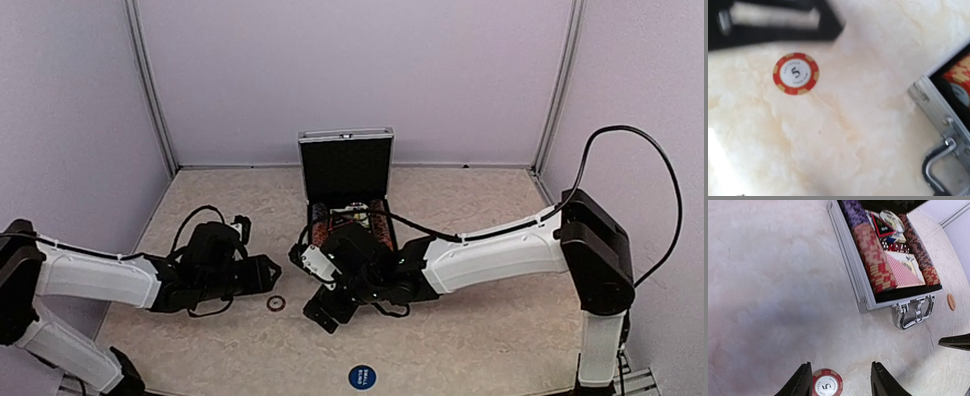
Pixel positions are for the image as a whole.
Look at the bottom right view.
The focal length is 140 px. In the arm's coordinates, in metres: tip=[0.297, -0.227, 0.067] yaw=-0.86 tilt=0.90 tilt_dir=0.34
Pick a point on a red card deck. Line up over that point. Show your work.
Red card deck: at (904, 271)
Going straight down, the gripper lands at: (818, 363)
Error right in the picture ≈ 0.132 m
Error up in the picture ≈ 0.129 m
Picture right, in the arm's axes = (cos(yaw), sin(yaw)) = (cos(-0.86), sin(-0.86)) = (0.652, -0.758)
Picture up, in the arm's axes = (-sin(yaw), cos(yaw)) = (0.758, 0.652)
Move = error right × picture right + error up × picture up = 0.132 × (0.652, -0.758) + 0.129 × (0.758, 0.652) = (0.184, -0.016) m
New position = tip + move = (0.297, -0.227) + (0.184, -0.016) = (0.481, -0.243) m
Length of the move = √(0.184² + (-0.016)²) = 0.185 m
Lined up before the move (within 0.02 m)? 0.185 ≥ 0.02, so no
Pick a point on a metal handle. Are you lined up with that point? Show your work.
Metal handle: at (899, 317)
Going straight down, the gripper lands at: (818, 363)
Error right in the picture ≈ 0.109 m
Error up in the picture ≈ 0.054 m
Picture right, in the arm's axes = (cos(yaw), sin(yaw)) = (cos(-0.86), sin(-0.86)) = (0.652, -0.758)
Picture up, in the arm's axes = (-sin(yaw), cos(yaw)) = (0.758, 0.652)
Move = error right × picture right + error up × picture up = 0.109 × (0.652, -0.758) + 0.054 × (0.758, 0.652) = (0.112, -0.047) m
New position = tip + move = (0.297, -0.227) + (0.112, -0.047) = (0.409, -0.274) m
Length of the move = √(0.112² + (-0.047)²) = 0.121 m
Lined up (within 0.02 m)? 0.121 ≥ 0.02, so no
